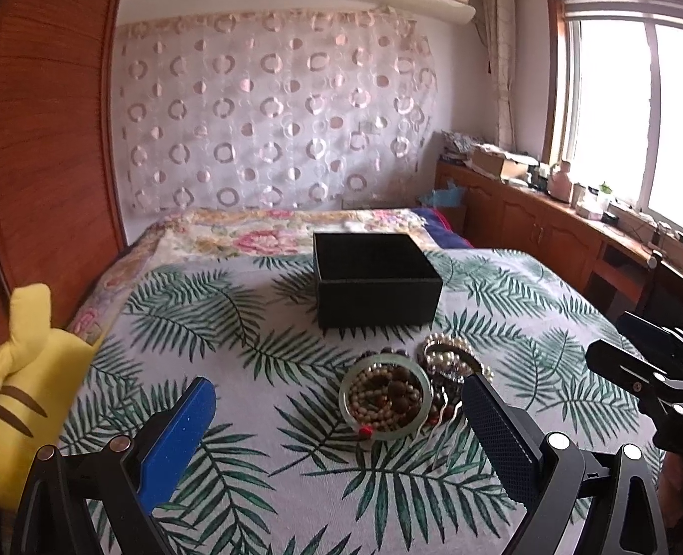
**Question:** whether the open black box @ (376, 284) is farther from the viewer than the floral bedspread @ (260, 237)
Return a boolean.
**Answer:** false

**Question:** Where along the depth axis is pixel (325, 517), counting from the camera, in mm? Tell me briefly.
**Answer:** Seen from the camera, pixel (325, 517) lies at a depth of 148 mm.

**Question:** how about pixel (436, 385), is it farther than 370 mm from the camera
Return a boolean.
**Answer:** false

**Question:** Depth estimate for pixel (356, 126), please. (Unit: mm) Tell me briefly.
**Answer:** The camera is separated from pixel (356, 126) by 1990 mm.

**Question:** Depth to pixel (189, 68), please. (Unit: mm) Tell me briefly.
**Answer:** The distance between the lens and pixel (189, 68) is 1507 mm.

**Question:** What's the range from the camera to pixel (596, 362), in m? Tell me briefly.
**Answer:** The estimated depth of pixel (596, 362) from the camera is 0.122 m.

